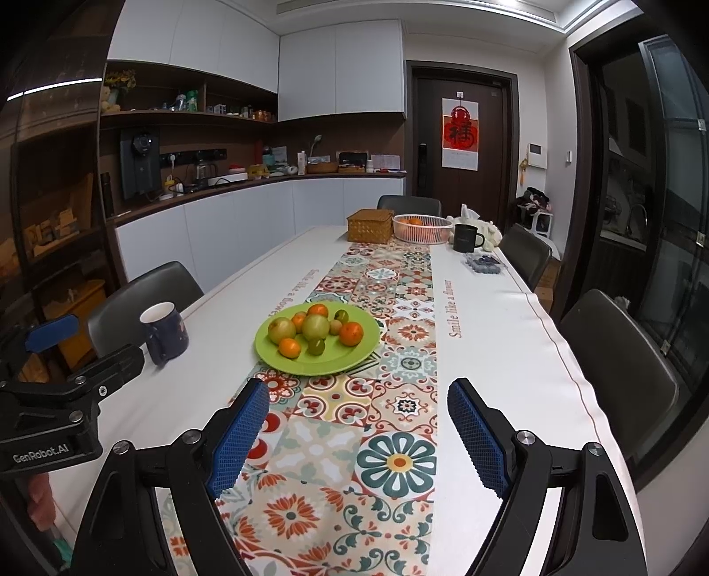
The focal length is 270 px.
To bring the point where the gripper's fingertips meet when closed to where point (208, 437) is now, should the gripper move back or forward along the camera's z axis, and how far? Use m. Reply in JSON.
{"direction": "back", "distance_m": 0.055}

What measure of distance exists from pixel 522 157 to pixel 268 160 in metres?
2.278

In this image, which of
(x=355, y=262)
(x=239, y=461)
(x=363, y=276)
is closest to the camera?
(x=239, y=461)

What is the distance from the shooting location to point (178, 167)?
1281 millimetres

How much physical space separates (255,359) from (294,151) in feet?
7.592

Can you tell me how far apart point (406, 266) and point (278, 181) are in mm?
1485

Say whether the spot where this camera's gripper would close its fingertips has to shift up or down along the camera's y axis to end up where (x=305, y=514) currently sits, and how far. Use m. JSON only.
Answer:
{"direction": "down", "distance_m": 0.179}

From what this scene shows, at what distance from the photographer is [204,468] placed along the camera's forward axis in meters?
0.064

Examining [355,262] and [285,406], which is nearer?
[285,406]

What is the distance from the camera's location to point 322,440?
305mm

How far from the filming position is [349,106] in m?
1.660

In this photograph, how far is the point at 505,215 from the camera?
2121 mm

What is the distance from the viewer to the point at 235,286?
71.3 cm

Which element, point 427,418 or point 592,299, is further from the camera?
point 592,299

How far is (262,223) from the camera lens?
1725mm

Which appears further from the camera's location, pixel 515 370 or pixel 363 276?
pixel 363 276

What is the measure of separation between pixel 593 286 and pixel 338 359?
207.7cm

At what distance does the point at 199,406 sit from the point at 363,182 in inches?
77.60

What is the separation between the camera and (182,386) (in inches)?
14.52

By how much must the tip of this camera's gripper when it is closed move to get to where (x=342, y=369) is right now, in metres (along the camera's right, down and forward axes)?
(-0.025, 0.058, 0.264)

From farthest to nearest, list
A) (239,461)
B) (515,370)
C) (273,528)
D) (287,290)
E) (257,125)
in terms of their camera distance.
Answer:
(257,125)
(287,290)
(515,370)
(273,528)
(239,461)

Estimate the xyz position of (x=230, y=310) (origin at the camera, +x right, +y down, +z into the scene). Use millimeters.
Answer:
(-299, 14, 590)

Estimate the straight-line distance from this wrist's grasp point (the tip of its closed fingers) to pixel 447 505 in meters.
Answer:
0.218

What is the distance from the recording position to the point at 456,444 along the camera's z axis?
291 millimetres

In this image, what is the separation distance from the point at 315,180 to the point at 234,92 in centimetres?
101.5

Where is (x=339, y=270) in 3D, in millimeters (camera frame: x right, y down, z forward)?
(-56, -103, 799)

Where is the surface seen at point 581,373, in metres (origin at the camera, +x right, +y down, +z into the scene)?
(0.407, 0.126, 0.365)
